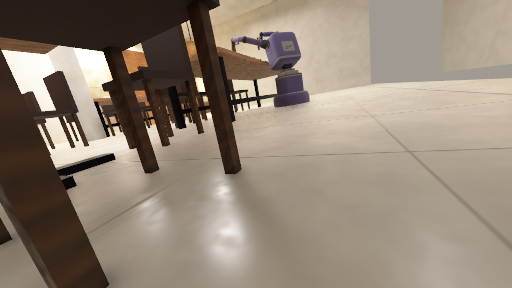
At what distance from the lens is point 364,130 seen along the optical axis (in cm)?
71.9

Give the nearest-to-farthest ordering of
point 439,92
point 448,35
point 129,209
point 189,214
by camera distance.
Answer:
point 189,214 < point 129,209 < point 439,92 < point 448,35

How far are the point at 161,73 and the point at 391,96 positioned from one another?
76.54 inches

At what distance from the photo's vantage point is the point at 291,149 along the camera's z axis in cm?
64.6

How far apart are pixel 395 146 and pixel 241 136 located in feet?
2.420

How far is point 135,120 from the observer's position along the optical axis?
2.055 feet

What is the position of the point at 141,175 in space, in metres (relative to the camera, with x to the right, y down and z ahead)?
(-0.416, 0.114, 0.664)

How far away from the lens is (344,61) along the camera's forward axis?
6.489 m

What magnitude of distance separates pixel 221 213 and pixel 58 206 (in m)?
0.214

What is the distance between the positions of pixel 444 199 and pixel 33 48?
6.110 feet

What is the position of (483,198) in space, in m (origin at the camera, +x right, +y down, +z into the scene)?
(0.321, 0.077, 0.258)

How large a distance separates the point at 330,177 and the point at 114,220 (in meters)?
0.466

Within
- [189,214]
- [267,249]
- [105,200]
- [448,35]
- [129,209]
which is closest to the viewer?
[267,249]

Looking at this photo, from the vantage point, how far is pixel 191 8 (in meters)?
0.426

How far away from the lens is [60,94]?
7.368ft

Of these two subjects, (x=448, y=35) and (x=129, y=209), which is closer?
(x=129, y=209)

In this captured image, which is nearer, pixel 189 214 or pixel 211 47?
pixel 189 214

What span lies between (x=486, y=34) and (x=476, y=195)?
6373 millimetres

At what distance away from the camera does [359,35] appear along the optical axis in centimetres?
611.8

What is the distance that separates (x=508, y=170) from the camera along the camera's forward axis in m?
0.310

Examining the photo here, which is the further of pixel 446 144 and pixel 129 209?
pixel 446 144

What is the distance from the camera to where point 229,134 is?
1.628ft

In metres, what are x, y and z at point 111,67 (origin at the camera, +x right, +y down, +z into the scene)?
(-0.466, -0.247, 0.589)
